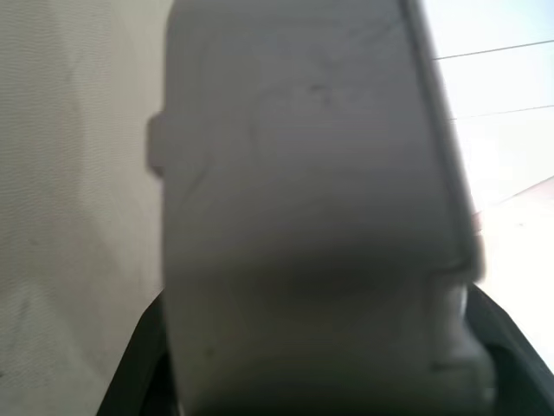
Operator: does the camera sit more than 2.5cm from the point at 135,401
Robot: yes
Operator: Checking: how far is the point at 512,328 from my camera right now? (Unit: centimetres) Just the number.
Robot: 7.1
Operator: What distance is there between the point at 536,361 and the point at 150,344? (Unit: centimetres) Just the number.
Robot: 7.6
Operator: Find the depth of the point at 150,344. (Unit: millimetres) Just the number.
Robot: 70
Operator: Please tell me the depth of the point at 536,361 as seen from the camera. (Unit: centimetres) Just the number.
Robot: 6.5
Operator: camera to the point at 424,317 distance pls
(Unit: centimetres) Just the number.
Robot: 6.9
